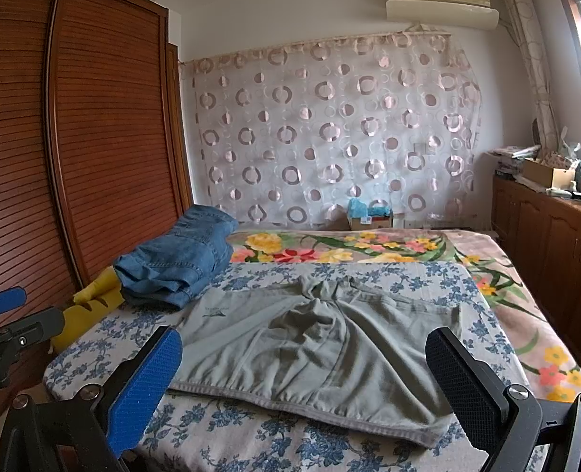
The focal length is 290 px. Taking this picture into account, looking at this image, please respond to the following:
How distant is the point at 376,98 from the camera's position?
6.406 feet

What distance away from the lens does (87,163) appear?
861 mm

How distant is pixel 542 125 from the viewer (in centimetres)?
140.1

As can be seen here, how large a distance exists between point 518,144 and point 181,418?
251.0 cm

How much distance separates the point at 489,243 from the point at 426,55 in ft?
4.727

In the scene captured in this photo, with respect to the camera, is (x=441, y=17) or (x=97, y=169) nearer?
(x=97, y=169)

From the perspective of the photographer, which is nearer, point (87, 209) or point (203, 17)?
point (87, 209)

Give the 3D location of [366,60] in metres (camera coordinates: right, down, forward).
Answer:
(0.536, -1.281, 1.882)

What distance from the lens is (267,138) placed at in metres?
2.212

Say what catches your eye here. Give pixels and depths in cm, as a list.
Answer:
- floral blanket (353,246): 133.9 cm

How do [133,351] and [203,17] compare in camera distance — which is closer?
[133,351]

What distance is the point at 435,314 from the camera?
36.7cm

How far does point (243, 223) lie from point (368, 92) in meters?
1.410

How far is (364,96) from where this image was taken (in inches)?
77.52

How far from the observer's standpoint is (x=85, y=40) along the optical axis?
0.737 m

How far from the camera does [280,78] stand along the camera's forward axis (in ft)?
6.763

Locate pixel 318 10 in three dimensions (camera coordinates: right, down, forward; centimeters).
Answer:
(19.8, -174.3, 184.4)

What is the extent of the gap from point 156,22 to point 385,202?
1.901m
